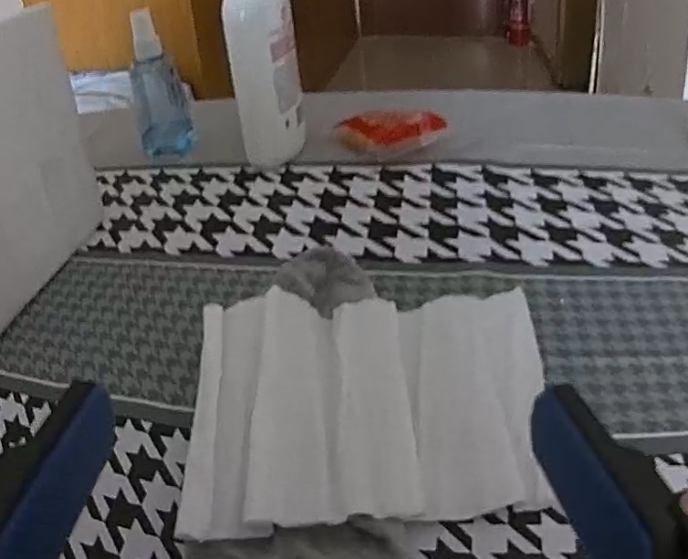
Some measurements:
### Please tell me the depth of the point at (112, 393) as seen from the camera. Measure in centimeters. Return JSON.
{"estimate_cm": 24.6}

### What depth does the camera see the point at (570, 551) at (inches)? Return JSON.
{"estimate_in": 6.6}

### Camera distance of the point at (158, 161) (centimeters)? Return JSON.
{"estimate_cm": 44.9}

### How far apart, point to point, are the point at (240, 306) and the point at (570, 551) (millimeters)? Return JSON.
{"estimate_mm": 173}

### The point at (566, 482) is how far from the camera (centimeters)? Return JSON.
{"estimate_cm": 9.3}

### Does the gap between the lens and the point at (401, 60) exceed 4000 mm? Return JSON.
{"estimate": false}

